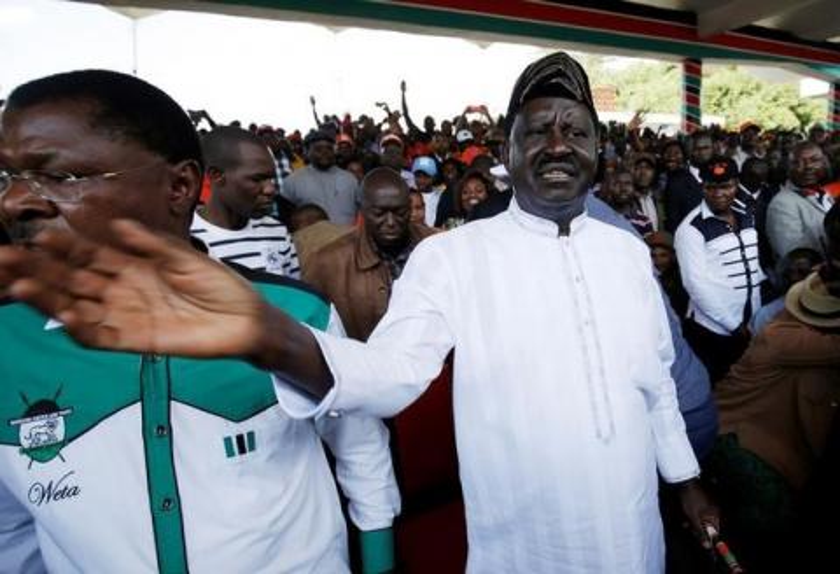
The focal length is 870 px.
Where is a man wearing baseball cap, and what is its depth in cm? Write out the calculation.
Pixel: (720, 270)
Edges: (718, 158), (720, 378)
Size in pixels = sqrt((720 - 718)**2 + (378 - 158)**2) = 220 px
True size ~ 79.9 cm
Distance = focal length * true size / size in pixels = 870 * 79.9 / 220 = 316.0 cm
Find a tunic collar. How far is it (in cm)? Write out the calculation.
Pixel: (541, 221)
Edges: (508, 212), (580, 228)
Size in pixels = sqrt((580 - 508)**2 + (228 - 212)**2) = 74 px
True size ~ 14.8 cm
Distance = focal length * true size / size in pixels = 870 * 14.8 / 74 = 174.0 cm
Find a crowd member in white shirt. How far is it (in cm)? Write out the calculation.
Pixel: (242, 205)
Edges: (223, 126), (261, 270)
Size in pixels = sqrt((261 - 223)**2 + (270 - 126)**2) = 149 px
True size ~ 45.1 cm
Distance = focal length * true size / size in pixels = 870 * 45.1 / 149 = 263.3 cm
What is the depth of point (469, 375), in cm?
166.1
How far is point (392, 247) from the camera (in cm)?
281.7
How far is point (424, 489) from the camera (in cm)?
211.5
